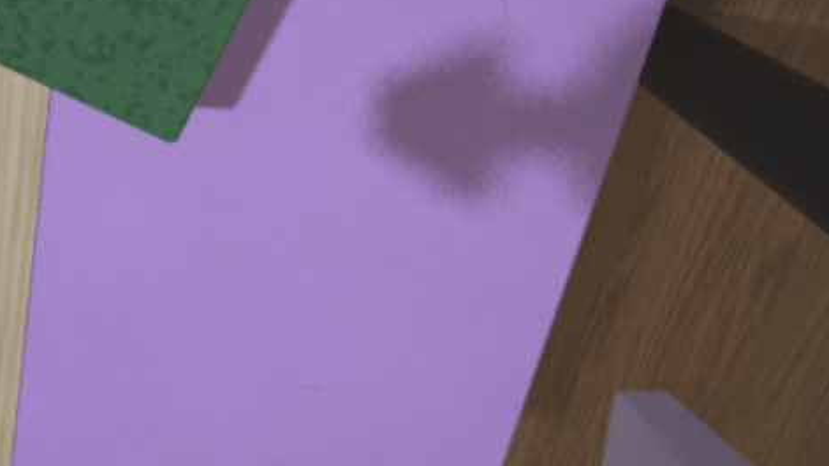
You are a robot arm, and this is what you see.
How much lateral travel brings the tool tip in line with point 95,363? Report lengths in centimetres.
left 7.0 centimetres
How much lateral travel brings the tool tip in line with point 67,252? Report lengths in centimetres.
left 7.5 centimetres
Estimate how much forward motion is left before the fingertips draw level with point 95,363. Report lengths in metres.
0.155 metres
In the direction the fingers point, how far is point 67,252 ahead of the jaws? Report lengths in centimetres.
15.6 centimetres
